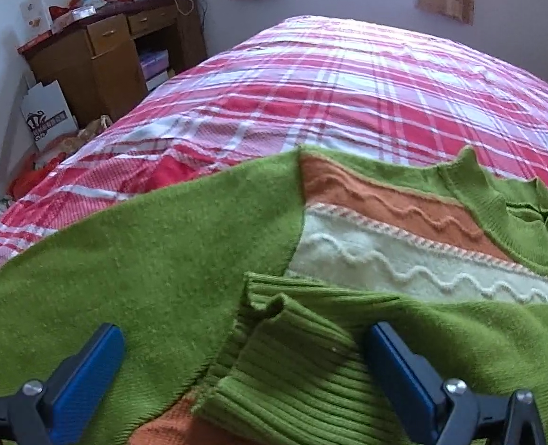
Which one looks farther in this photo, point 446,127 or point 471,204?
point 446,127

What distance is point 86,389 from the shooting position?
0.214 feet

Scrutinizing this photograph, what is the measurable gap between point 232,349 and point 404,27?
208.3 cm

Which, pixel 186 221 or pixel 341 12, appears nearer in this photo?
pixel 186 221

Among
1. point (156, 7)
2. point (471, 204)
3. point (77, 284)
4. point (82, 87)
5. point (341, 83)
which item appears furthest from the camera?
point (156, 7)

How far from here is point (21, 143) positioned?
1093 mm

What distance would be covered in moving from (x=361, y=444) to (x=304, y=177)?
0.123 metres

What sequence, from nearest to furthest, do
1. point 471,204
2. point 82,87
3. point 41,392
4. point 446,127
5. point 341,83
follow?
point 41,392
point 471,204
point 446,127
point 341,83
point 82,87

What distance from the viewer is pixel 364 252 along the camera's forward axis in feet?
0.407

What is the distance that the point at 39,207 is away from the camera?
0.585ft

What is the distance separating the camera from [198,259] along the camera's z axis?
121 millimetres

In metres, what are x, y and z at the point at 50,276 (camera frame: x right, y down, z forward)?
(-0.116, 0.027, 0.116)

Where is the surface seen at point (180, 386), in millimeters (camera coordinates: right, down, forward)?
(-31, 56, 85)

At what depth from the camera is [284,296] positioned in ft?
0.314

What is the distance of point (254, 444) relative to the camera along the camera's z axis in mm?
73

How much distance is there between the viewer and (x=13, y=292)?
110mm

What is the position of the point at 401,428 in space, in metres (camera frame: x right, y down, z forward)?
(0.047, 0.069, 0.074)

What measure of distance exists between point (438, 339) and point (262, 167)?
120mm

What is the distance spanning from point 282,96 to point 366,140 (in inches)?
3.96

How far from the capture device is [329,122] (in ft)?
0.741

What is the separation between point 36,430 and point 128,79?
1.569 meters

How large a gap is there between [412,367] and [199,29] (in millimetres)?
2217
